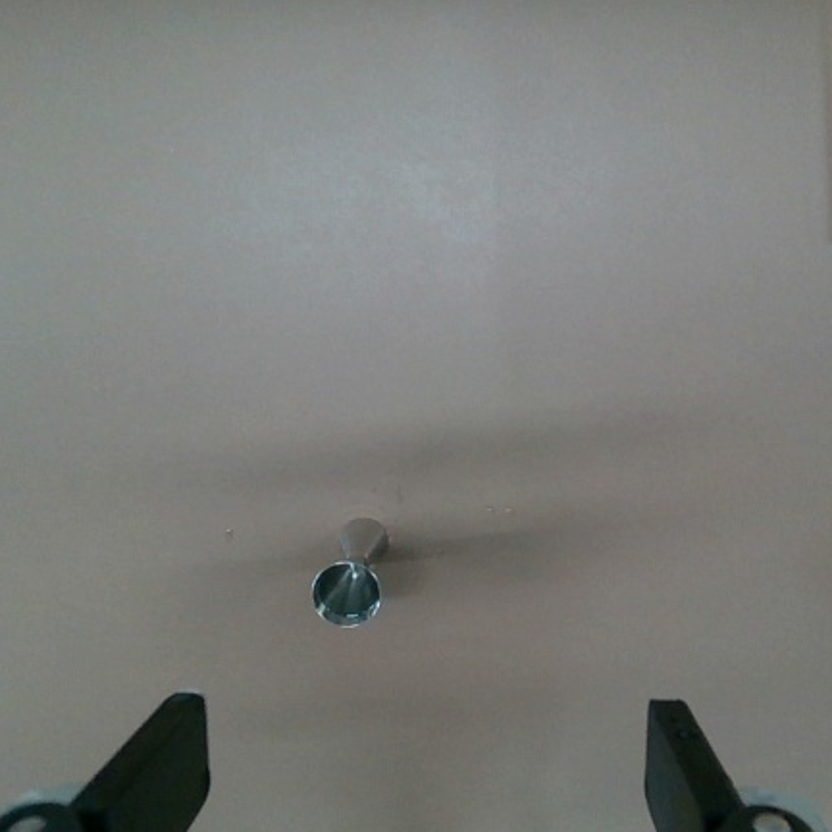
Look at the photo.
### Find the distance between the small metal jigger at (351, 582) and the camera. Answer in cm.
53.1

### Would you say the small metal jigger at (351, 582) is left or right of the gripper?
left

